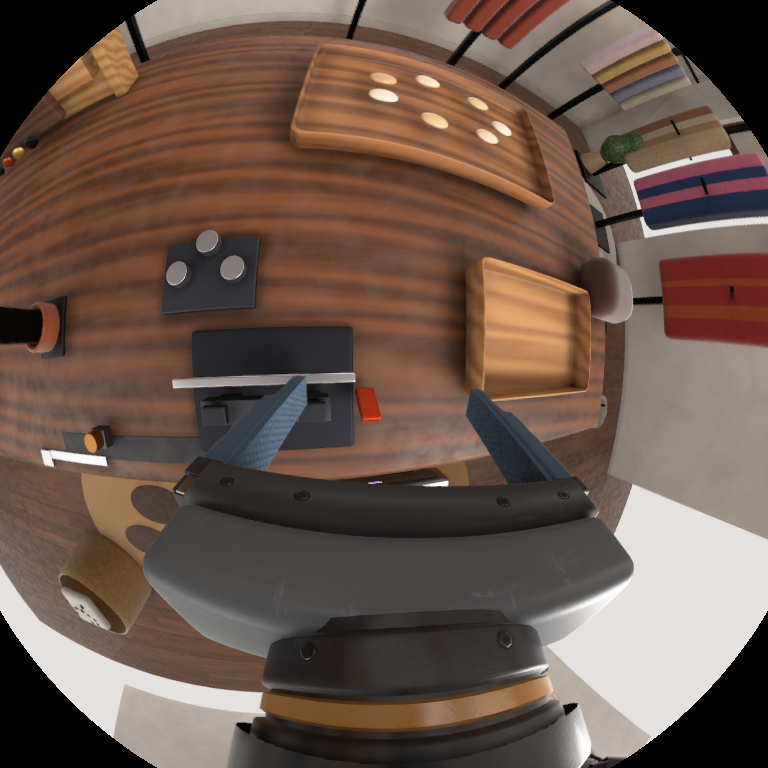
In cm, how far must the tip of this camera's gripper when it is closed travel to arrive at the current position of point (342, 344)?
15.9

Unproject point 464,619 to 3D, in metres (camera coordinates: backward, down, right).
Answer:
(-0.033, 0.041, 0.014)

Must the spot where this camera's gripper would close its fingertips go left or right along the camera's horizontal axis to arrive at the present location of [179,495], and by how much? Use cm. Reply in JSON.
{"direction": "left", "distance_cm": 7.4}

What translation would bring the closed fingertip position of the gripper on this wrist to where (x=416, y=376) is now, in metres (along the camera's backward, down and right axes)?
(-0.187, -0.021, 0.044)

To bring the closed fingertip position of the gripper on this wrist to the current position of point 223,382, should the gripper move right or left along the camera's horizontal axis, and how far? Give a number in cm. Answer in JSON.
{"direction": "left", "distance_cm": 15.5}

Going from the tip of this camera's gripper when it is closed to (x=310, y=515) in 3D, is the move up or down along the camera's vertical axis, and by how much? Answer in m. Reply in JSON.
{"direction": "down", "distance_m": 0.024}

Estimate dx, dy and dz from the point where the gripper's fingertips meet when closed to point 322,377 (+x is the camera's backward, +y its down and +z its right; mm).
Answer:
(-43, -16, -62)

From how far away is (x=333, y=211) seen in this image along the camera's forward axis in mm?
326

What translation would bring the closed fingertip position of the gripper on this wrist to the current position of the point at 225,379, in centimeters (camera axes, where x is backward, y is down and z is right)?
(-1.5, -1.4, -15.3)

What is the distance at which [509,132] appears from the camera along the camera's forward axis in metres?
0.325

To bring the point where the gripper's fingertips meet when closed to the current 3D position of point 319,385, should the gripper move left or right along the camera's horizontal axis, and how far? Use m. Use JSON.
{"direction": "left", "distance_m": 0.087}

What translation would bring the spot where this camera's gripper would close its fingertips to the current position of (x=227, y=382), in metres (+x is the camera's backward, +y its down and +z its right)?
(-0.016, -0.011, -0.151)

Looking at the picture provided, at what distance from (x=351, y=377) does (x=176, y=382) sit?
0.178 metres

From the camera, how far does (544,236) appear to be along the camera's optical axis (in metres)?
0.448

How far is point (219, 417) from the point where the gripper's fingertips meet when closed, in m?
0.168

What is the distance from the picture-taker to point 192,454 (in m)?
0.305

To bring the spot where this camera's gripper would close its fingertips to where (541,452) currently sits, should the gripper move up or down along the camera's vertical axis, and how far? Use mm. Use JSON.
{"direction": "down", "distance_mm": 25}

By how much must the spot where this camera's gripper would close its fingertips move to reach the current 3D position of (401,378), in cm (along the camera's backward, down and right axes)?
(-18.0, -1.8, 2.2)
